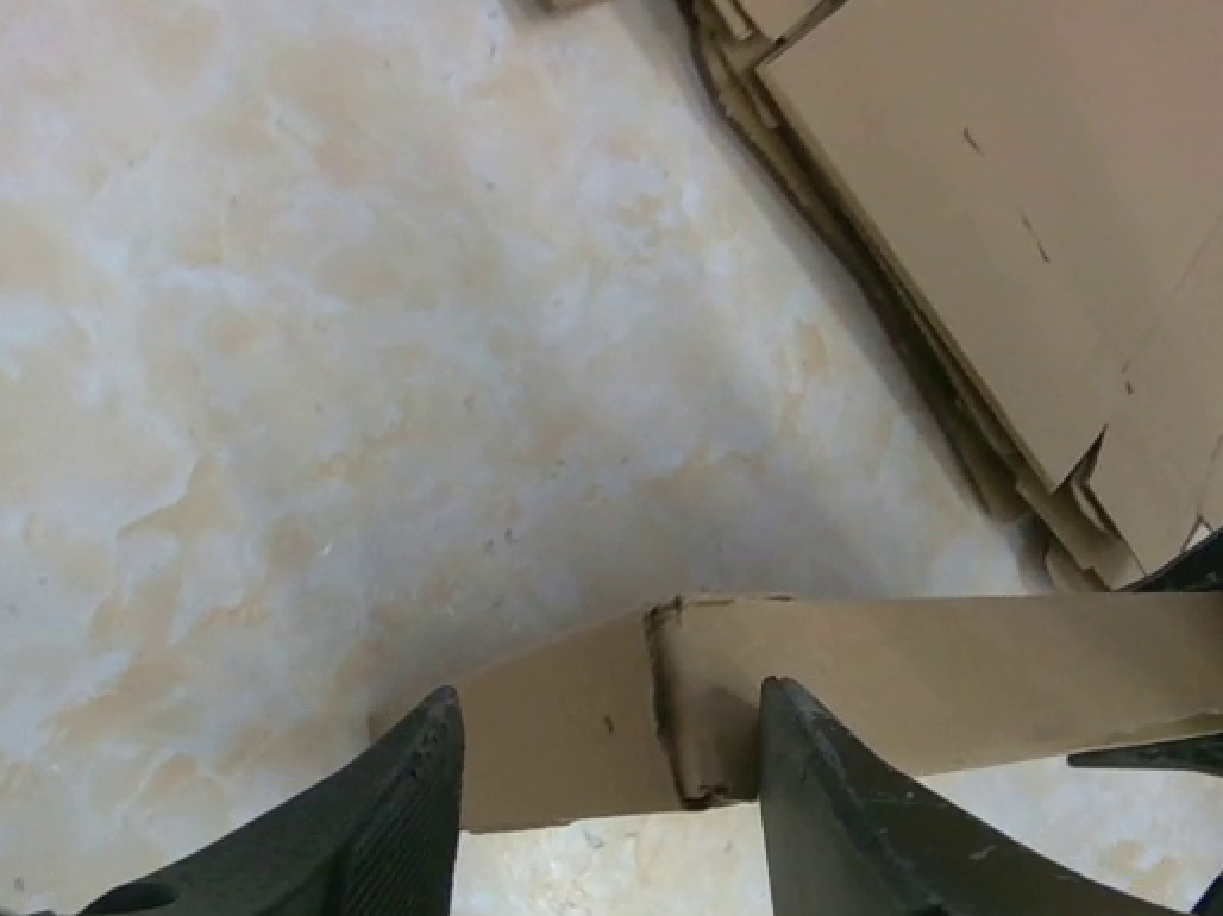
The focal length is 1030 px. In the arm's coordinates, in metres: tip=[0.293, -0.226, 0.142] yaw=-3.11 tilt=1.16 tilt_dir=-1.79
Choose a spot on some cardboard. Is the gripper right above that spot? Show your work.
Cardboard: pixel (974, 684)
Going straight down, the gripper lands at: (359, 747)
Gap right in the image ≈ 0.067 m
Gap up in the image ≈ 0.007 m
Image right, in the arm's axes = (cos(yaw), sin(yaw)) = (cos(-3.11), sin(-3.11)) = (-1.000, -0.032)
Image up, in the arm's axes = (-sin(yaw), cos(yaw)) = (0.032, -1.000)
Move = gap right * image right + gap up * image up = 0.067 * (-1.000, -0.032) + 0.007 * (0.032, -1.000) = (-0.067, -0.009) m
New position = tip + move = (0.293, -0.226) + (-0.067, -0.009) = (0.226, -0.235) m
Distance to move = sqrt((-0.067)^2 + (-0.009)^2) = 0.068 m
Lined up (within 0.02 m)? 0.068 >= 0.02, so no
